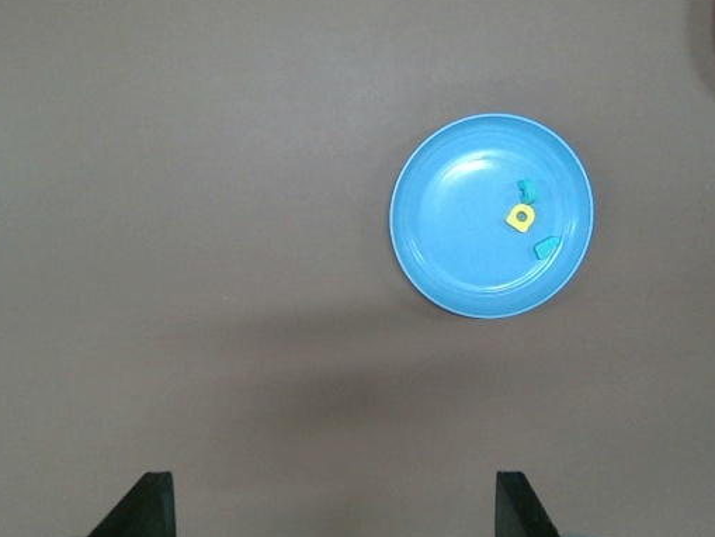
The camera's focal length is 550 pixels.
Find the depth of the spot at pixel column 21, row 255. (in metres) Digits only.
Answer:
0.560
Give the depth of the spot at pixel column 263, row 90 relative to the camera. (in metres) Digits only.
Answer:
0.531
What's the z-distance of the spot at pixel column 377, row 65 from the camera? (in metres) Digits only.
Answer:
0.525
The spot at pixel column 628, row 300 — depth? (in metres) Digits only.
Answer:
0.555
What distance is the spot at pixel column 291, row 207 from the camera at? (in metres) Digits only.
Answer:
0.547
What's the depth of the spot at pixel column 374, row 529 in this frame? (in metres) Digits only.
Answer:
0.599
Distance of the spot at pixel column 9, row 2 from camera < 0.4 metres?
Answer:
nope
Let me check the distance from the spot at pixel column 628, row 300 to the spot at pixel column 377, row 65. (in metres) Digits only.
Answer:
0.349
